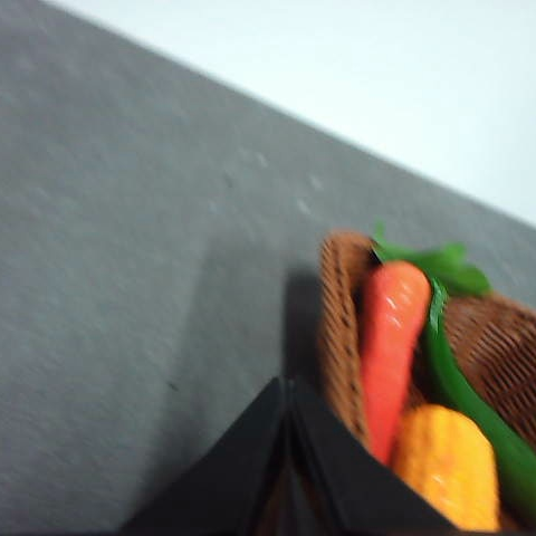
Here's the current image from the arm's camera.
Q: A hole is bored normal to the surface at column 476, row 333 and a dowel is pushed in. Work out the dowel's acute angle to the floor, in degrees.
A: approximately 20 degrees
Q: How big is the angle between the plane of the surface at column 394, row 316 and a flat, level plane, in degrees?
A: approximately 31 degrees
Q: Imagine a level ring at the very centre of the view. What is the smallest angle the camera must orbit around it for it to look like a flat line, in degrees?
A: approximately 32 degrees
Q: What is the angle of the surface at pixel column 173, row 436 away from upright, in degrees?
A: approximately 90 degrees
